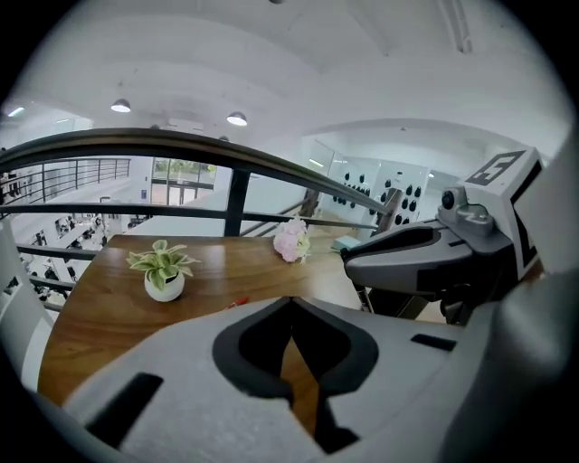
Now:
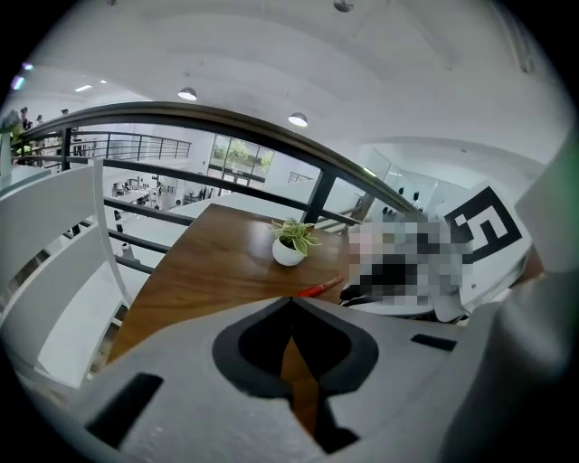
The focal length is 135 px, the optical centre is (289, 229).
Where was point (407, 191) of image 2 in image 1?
[353, 175]
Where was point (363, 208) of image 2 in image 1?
[312, 199]
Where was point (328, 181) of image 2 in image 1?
[242, 180]
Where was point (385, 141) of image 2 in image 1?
[325, 130]
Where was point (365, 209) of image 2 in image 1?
[314, 199]
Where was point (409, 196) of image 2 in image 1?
[355, 180]
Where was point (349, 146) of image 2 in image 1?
[291, 140]
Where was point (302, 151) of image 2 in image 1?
[200, 153]
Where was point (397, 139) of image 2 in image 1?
[336, 127]
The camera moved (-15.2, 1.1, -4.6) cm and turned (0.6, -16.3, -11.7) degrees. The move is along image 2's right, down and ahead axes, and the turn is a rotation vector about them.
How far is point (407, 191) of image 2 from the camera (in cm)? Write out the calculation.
Same point in image 1: (353, 175)
Lens distortion: too large to triangulate
Estimated depth ≈ 300.2 cm
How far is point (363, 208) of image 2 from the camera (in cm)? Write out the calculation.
Same point in image 1: (312, 199)
Lens distortion: too large to triangulate
Estimated depth ≈ 230.3 cm
